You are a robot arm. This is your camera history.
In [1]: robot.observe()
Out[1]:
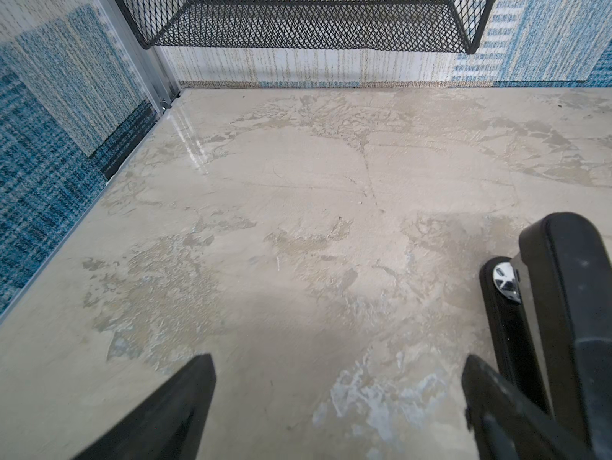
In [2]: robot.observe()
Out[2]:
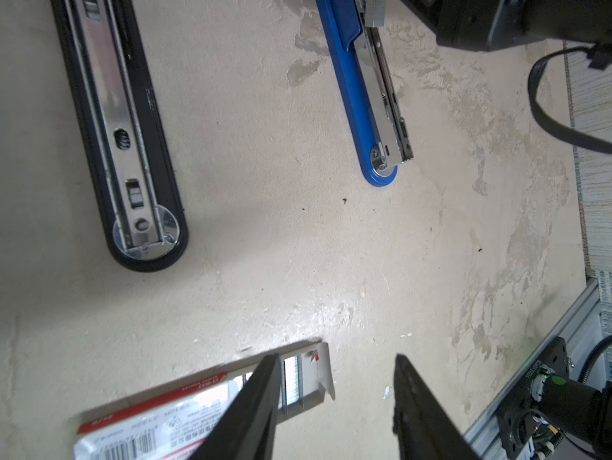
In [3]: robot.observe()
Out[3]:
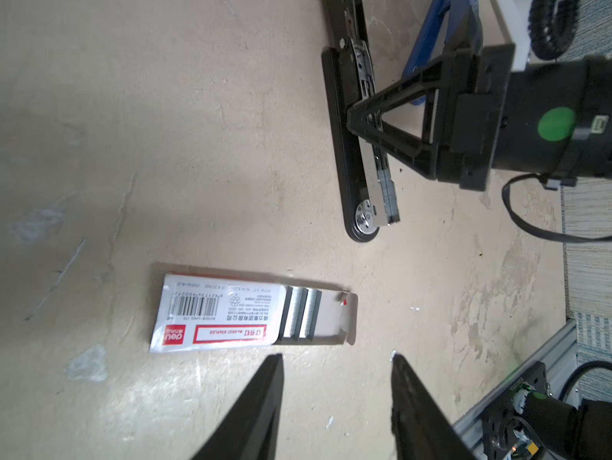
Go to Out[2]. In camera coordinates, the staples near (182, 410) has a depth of 14.4 cm.
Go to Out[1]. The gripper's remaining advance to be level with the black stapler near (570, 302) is 2.4 cm.
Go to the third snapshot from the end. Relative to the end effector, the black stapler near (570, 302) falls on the right.
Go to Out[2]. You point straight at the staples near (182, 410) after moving 8.4 cm left and 6.5 cm down.
